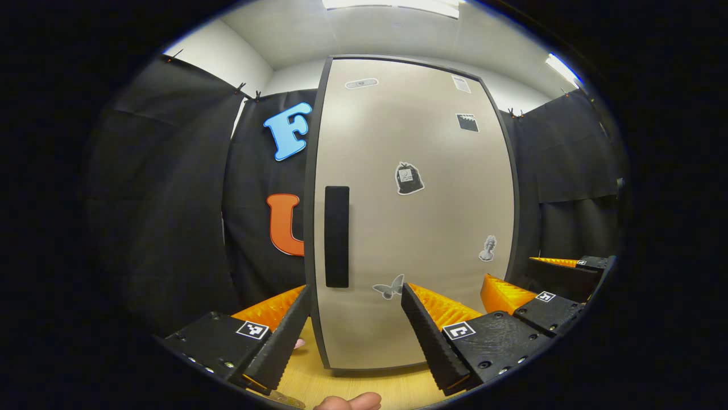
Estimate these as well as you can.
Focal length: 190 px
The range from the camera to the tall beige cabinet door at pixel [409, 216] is 229 mm.
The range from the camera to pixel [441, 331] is 68 mm.
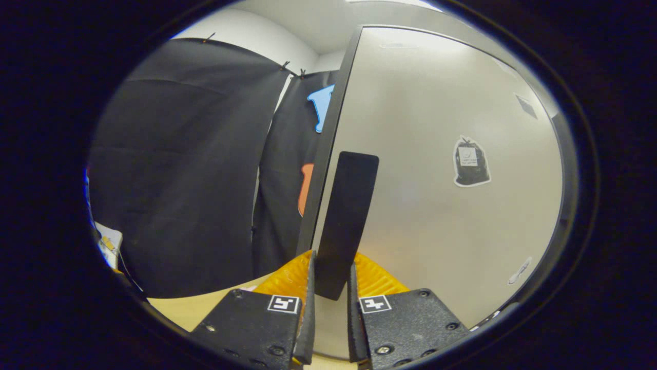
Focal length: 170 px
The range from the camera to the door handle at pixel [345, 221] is 109 mm.
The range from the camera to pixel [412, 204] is 121 mm.
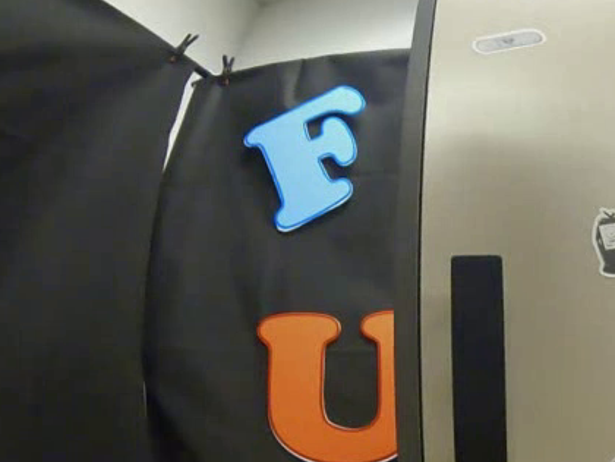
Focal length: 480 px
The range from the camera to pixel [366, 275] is 799 mm.
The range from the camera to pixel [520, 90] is 314 mm.
